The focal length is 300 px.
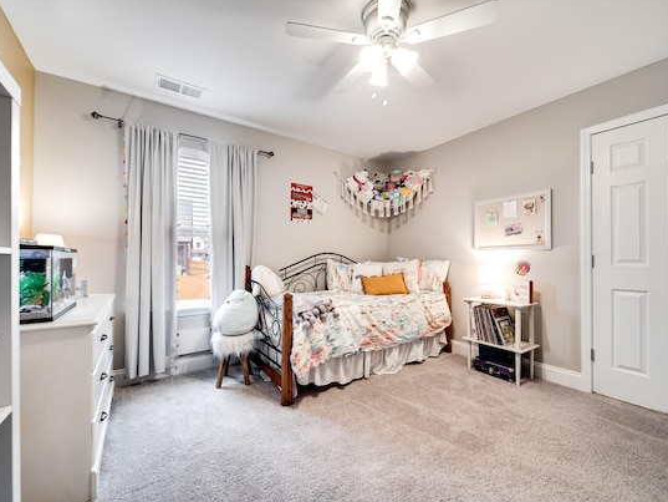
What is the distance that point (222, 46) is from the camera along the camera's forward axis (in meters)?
2.02

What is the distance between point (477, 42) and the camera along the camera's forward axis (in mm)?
1962

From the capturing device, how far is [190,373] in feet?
9.28

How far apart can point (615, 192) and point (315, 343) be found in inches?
104

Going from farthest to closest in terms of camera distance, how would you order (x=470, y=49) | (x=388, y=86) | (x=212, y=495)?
(x=388, y=86), (x=470, y=49), (x=212, y=495)

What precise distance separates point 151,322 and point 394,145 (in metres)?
3.27

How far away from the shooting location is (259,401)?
226cm

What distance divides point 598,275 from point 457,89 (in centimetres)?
193

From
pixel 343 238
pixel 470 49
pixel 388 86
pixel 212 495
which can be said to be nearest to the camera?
pixel 212 495

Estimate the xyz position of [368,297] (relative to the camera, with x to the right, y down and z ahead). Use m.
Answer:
(0.36, 0.48, 3.10)

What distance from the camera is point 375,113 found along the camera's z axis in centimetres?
295

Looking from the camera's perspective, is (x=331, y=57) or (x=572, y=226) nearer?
(x=331, y=57)

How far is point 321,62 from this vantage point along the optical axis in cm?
218

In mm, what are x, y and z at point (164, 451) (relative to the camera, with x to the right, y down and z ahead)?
(-965, 1142, 1695)

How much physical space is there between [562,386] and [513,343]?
19.2 inches

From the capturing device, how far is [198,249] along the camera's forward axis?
2969 mm

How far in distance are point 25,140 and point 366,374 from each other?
3.14 meters

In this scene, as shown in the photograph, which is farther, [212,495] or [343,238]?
[343,238]

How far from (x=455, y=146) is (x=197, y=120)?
2841 millimetres

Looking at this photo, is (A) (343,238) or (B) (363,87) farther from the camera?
(A) (343,238)

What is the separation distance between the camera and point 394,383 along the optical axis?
262 centimetres

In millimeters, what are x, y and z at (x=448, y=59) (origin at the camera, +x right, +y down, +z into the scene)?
(811, -1359, 2139)

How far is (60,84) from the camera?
2337mm
